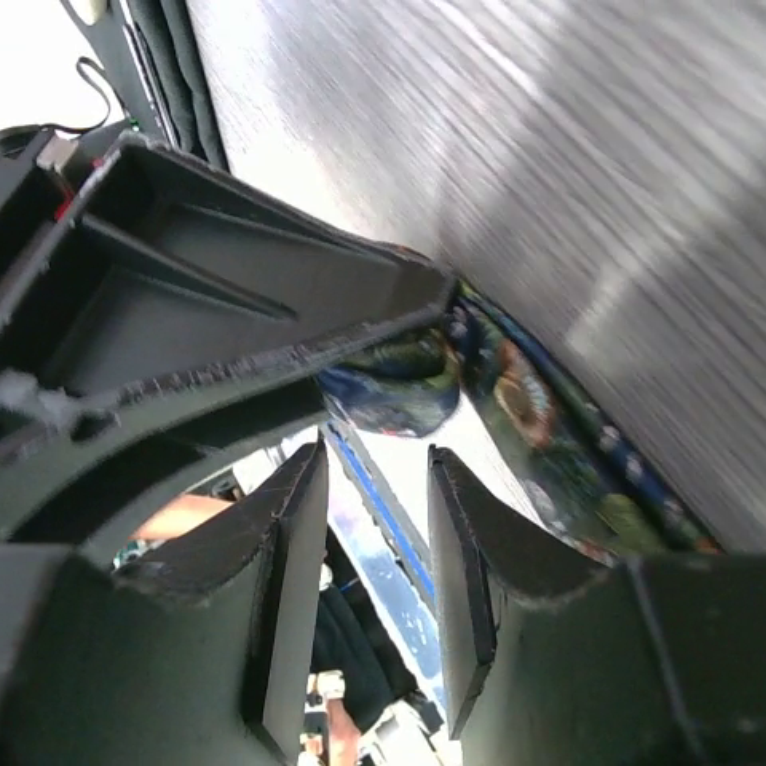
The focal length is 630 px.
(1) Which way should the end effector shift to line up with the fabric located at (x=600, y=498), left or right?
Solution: right
